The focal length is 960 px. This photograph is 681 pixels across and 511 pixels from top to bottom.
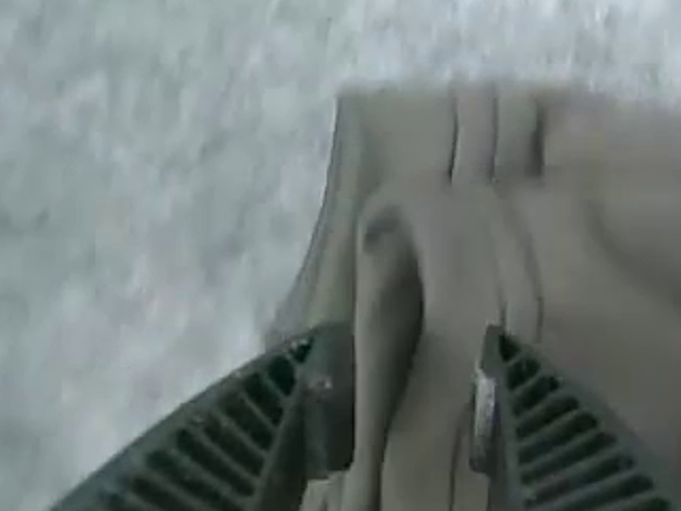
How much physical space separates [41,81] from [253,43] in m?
0.040

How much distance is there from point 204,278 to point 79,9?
0.182 feet

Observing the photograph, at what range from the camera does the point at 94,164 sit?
0.600 ft

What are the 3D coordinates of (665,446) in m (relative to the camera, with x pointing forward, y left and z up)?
(0.162, -0.055, -0.032)

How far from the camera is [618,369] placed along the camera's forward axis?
16.2 cm

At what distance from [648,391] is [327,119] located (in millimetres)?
76

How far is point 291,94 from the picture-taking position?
7.17 inches

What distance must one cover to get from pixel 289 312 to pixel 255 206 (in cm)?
2.1

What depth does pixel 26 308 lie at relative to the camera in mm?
186

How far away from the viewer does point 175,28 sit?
181 millimetres

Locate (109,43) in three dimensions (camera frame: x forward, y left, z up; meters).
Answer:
(0.181, 0.043, 0.040)

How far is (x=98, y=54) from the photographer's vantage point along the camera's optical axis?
181 mm

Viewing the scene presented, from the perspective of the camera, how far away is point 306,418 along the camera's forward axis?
120 mm

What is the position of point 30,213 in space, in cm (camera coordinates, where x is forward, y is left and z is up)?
(18.4, 5.8, 0.8)

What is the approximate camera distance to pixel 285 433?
11.2 cm

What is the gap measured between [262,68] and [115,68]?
1.07 inches

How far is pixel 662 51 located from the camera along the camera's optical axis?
18.2cm

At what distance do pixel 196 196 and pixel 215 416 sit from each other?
0.079m
